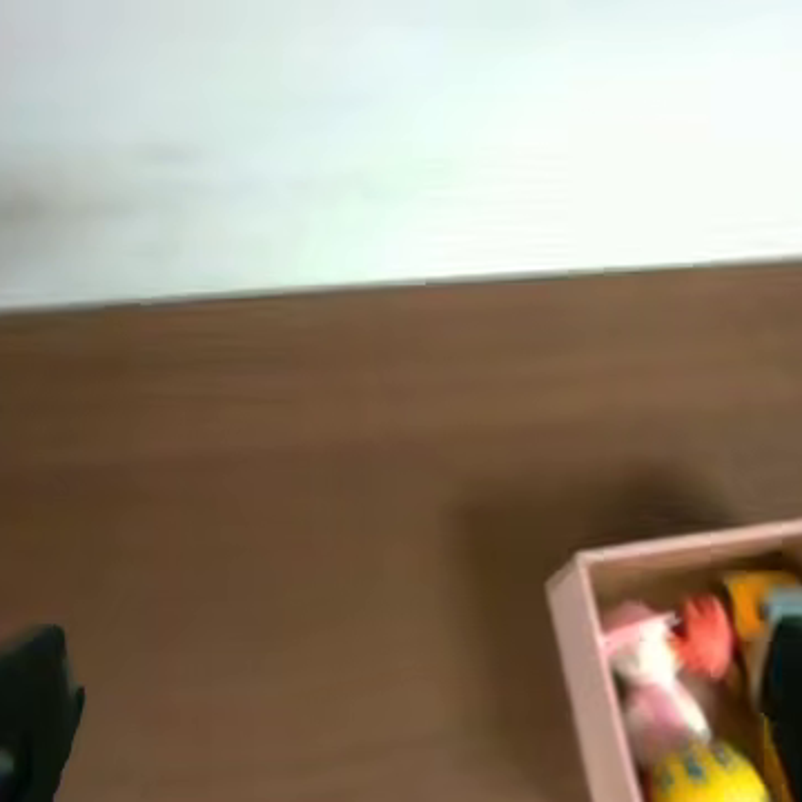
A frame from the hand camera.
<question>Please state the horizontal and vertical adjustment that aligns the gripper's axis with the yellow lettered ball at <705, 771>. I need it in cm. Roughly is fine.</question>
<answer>Right by 16 cm, down by 30 cm</answer>
